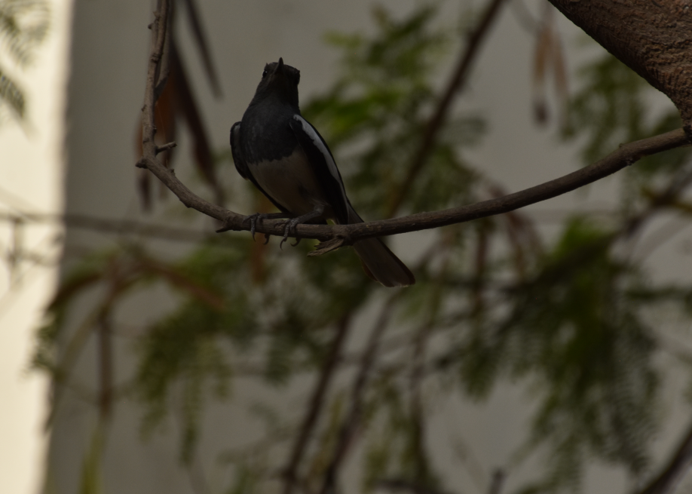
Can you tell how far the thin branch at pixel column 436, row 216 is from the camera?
Approximately 62.0 cm.
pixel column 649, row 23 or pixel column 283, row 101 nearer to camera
Pixel column 649, row 23, I think.
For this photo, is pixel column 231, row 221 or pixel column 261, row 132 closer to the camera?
The closer one is pixel column 231, row 221.
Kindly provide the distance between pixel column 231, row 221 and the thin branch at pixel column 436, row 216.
The distance is about 13.8 cm.
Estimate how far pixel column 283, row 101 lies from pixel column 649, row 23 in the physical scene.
About 31.7 cm, straight-line.
